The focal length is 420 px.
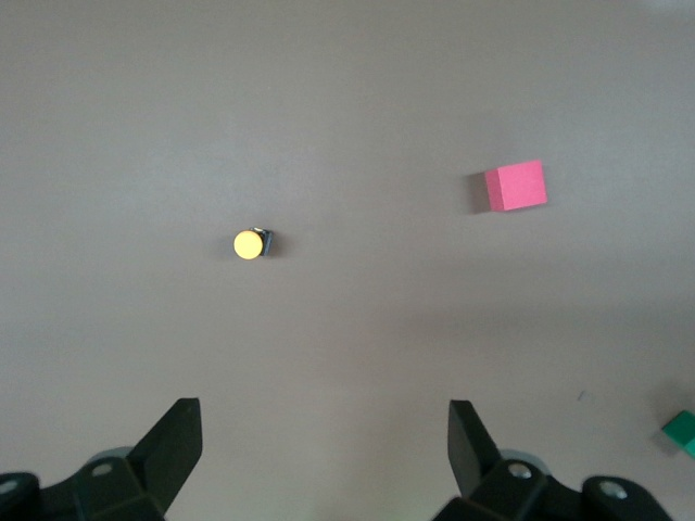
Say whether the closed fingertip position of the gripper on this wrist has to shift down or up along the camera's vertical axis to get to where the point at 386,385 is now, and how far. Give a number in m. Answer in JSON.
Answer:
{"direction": "down", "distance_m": 0.132}

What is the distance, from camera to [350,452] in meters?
0.69

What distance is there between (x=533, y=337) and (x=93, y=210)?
0.72m

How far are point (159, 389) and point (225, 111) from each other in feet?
1.50

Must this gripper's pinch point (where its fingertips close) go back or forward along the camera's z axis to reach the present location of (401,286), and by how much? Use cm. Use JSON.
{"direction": "forward", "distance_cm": 49.0}

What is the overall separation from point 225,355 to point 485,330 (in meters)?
0.42

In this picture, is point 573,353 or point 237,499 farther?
point 237,499

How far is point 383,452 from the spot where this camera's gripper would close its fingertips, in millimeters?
584

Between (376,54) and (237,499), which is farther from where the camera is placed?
(237,499)

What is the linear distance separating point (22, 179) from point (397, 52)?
60.8 cm

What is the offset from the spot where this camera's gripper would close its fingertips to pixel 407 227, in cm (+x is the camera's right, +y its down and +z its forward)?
(9.7, -12.0, 47.8)

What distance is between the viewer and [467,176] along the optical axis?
2.065ft

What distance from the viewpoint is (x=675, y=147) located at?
61.4 centimetres

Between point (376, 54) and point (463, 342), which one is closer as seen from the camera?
point (376, 54)

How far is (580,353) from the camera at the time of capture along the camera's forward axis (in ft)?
2.16

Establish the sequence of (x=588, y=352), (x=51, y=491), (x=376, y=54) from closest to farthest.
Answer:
(x=51, y=491) → (x=376, y=54) → (x=588, y=352)

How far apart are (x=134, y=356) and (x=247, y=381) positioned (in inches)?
7.45

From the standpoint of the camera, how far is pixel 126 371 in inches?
27.01

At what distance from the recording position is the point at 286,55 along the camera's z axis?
615mm

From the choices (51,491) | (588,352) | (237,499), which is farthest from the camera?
(237,499)

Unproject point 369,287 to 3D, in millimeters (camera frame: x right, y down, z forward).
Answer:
(29, 34, 656)

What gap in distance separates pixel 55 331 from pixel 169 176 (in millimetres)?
321

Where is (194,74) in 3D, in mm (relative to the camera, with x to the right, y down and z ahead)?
(-232, -284, 622)

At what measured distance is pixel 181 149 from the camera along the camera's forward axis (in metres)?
0.64

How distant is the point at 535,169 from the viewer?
0.57m

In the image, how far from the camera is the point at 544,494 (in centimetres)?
9.8

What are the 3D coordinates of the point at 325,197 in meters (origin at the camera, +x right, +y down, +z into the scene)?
(-0.039, -0.103, 0.640)
